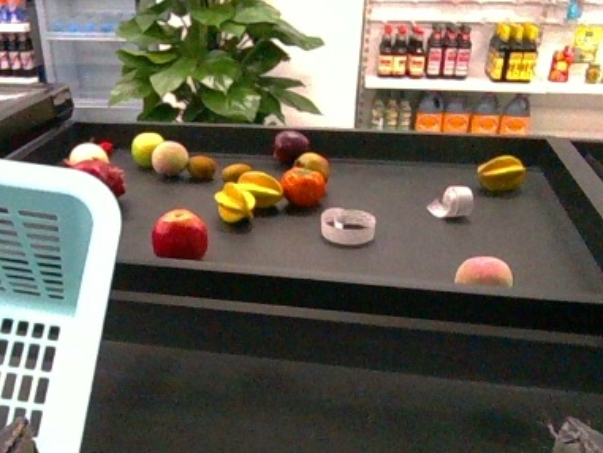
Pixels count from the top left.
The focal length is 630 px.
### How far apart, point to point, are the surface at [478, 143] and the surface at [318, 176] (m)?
Around 0.460 m, point to point.

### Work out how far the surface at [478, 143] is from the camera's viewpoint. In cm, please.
154.2 cm, roughly.

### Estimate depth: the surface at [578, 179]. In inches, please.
I'd say 51.3 in.

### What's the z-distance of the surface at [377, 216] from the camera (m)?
Its depth is about 1.266 m.

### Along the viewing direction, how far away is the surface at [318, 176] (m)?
It's 1.291 m away.

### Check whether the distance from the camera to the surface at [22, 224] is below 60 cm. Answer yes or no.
yes

